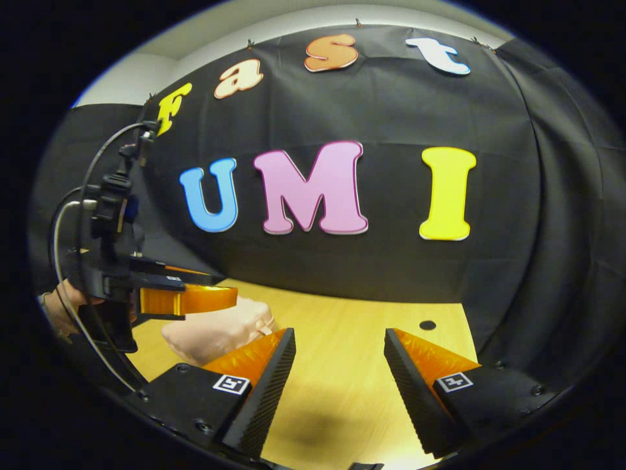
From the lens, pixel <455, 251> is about 0.524 m away.
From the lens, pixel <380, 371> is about 0.404 m away.
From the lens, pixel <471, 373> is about 0.052 m away.
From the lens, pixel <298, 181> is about 0.620 m away.
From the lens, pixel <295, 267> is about 0.784 m away.
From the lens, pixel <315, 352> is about 0.514 m away.
